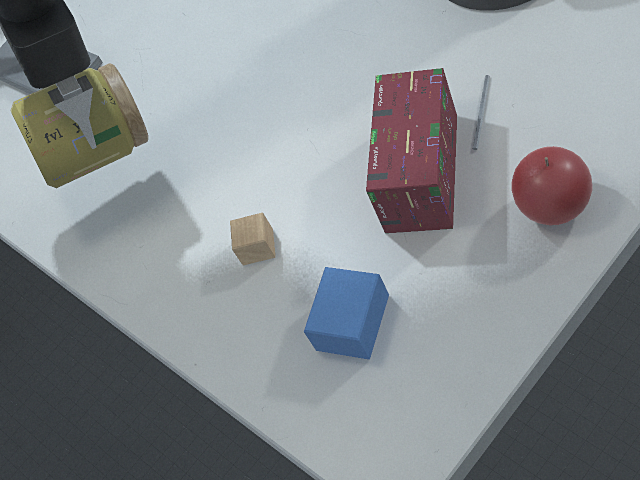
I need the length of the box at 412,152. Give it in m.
It measures roughly 0.142 m.
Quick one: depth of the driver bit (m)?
About 1.034 m from the camera.
